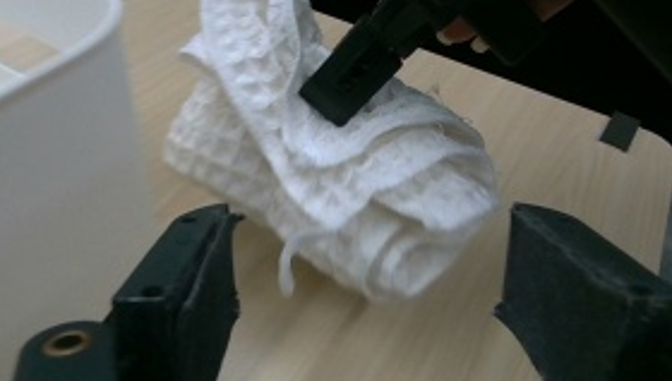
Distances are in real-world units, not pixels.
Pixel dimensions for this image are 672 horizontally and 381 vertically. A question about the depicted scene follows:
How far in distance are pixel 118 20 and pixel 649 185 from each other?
344mm

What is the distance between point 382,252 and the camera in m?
0.196

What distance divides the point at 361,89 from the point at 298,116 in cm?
2.7

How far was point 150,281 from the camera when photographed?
0.239ft

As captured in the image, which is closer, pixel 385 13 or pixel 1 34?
pixel 385 13

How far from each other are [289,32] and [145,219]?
0.094 meters

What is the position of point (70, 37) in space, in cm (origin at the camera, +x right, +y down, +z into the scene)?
(-9.2, -5.3, 17.9)

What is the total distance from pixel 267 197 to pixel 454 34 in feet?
0.329

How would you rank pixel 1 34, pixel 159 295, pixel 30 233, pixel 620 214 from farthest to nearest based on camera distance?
pixel 1 34, pixel 620 214, pixel 30 233, pixel 159 295

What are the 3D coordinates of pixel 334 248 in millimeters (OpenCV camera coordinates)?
(0, 22, 201)

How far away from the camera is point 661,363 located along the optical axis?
0.226 ft

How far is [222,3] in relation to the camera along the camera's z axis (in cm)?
22.6

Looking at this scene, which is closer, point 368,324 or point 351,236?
point 351,236

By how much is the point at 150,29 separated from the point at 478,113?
0.897ft

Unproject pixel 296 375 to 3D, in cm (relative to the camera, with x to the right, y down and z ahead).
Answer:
(-1.8, 8.3, 23.1)

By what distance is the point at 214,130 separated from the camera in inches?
8.85

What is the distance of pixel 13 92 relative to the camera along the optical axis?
4.98 inches

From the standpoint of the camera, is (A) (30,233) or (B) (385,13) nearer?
(A) (30,233)

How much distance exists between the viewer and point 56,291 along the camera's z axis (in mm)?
177

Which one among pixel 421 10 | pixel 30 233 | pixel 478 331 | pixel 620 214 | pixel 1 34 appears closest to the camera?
pixel 30 233

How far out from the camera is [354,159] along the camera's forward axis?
0.650ft

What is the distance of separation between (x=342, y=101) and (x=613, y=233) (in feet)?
0.687

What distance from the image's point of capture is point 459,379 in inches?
9.37
